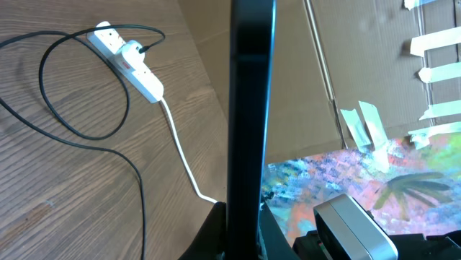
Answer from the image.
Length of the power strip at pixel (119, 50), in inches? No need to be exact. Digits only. 7
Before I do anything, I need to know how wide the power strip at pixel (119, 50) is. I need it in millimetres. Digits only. 59
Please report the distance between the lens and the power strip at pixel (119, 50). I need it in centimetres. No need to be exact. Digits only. 49
